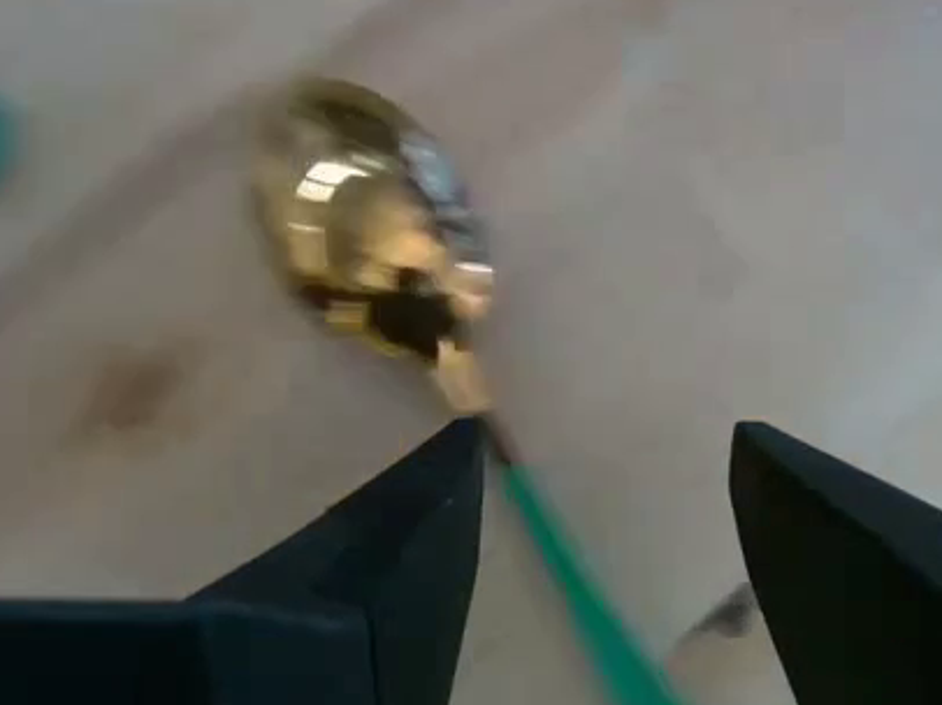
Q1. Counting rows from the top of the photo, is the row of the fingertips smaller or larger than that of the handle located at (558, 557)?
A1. The row number is smaller for the fingertips.

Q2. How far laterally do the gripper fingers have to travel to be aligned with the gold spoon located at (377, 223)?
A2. For the gold spoon located at (377, 223): 3.4 centimeters left.

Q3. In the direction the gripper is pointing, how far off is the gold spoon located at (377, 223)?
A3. It's 2.9 centimeters.

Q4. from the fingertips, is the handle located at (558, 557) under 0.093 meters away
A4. yes

